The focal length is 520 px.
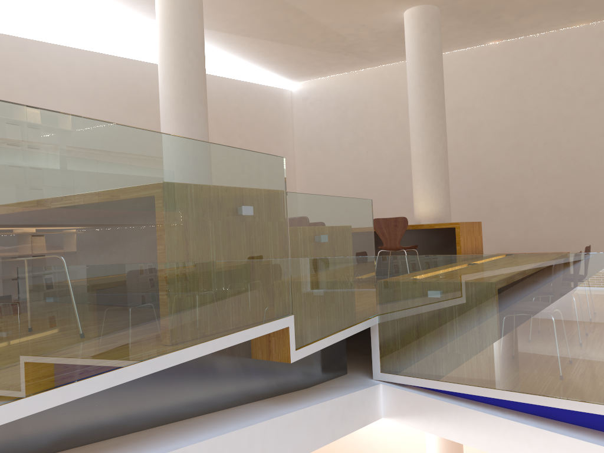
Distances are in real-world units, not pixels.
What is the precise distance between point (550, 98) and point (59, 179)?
6.92m

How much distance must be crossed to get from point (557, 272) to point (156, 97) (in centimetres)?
544

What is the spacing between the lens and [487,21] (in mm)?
6593

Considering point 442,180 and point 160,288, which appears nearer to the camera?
point 160,288

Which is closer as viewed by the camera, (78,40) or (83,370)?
(83,370)

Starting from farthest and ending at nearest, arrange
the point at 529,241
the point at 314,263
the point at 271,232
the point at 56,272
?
the point at 529,241, the point at 314,263, the point at 271,232, the point at 56,272

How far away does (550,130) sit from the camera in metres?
6.93

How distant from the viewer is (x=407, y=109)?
805 centimetres

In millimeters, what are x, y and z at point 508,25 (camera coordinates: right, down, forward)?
(2648, -2588, 6719)

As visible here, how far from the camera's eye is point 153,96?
668cm

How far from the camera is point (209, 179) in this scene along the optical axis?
6.70 ft

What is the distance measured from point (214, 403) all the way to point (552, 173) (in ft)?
19.9

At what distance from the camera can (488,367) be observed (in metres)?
3.01

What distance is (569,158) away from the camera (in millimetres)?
6810

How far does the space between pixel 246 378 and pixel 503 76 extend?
6.26 meters

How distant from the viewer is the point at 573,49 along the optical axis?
22.2 ft

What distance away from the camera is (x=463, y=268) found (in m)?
3.09

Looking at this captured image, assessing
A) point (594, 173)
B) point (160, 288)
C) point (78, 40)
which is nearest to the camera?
point (160, 288)

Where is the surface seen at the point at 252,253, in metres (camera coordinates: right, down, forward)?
(-0.22, 0.12, 2.27)

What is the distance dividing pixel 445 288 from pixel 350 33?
15.8 ft

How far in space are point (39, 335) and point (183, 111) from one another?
3477 millimetres

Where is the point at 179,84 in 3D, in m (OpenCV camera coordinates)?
(-1.08, -1.25, 4.60)

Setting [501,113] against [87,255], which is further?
[501,113]
